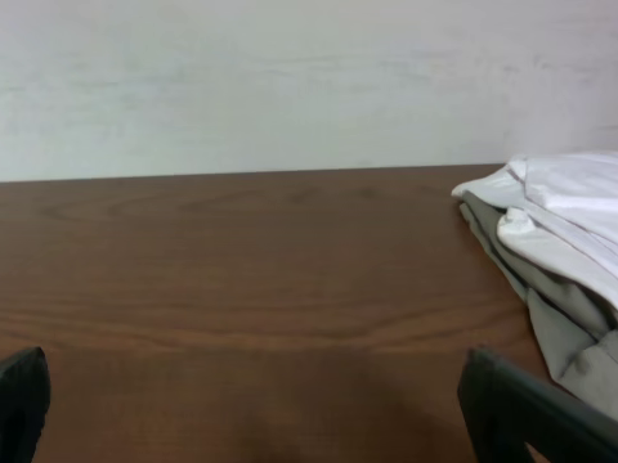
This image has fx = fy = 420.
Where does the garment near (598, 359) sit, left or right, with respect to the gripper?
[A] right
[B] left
[A] right
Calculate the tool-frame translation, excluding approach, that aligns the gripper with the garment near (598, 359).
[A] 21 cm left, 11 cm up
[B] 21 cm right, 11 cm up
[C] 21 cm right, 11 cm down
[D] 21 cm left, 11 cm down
[C] 21 cm right, 11 cm down
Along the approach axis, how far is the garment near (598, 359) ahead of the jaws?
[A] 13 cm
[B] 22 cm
[A] 13 cm
